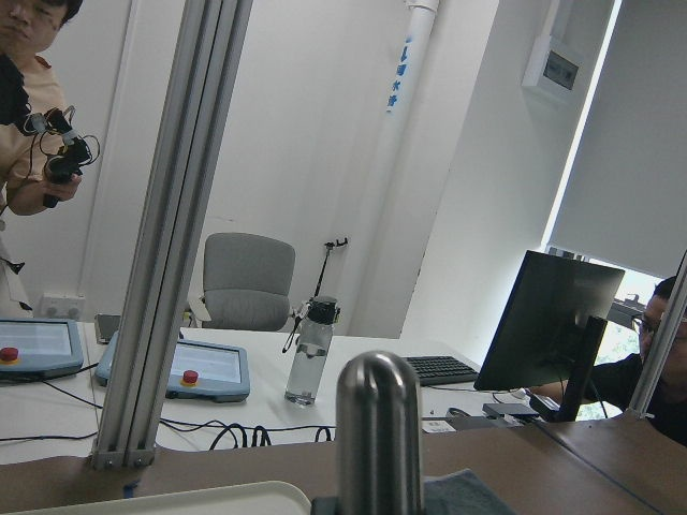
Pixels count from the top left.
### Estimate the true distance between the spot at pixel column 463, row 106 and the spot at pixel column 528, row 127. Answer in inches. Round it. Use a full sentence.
The real-world distance between the spot at pixel column 463, row 106 and the spot at pixel column 528, row 127 is approximately 17 inches.

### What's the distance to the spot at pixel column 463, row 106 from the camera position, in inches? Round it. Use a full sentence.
Measured from the camera, the spot at pixel column 463, row 106 is 91 inches away.

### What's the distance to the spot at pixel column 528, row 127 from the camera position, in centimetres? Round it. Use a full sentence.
Seen from the camera, the spot at pixel column 528, row 127 lies at a depth of 252 centimetres.

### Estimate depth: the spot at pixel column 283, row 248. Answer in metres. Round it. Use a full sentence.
The spot at pixel column 283, row 248 appears at a camera distance of 2.29 metres.

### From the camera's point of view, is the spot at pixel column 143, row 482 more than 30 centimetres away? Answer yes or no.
Yes

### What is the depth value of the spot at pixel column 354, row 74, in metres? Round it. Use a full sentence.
The range from the camera to the spot at pixel column 354, row 74 is 2.71 metres.

